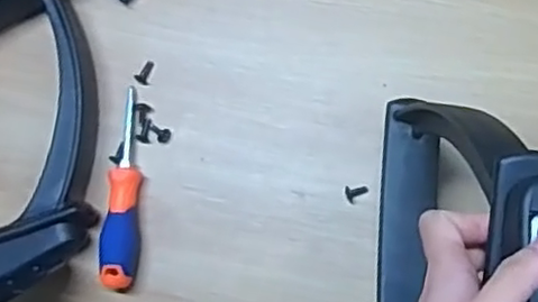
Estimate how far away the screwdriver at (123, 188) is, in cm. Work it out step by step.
Opposite edges: (128, 89), (122, 293)
Physical size across the line of sight ≈ 18.4 cm
Size in pixels = √((128 - 122)² + (293 - 89)²) = 204 px
Focal length ≈ 700 px
Depth = focal length · physical size / size in pixels = 700 · 18.4 / 204 = 63.1 cm
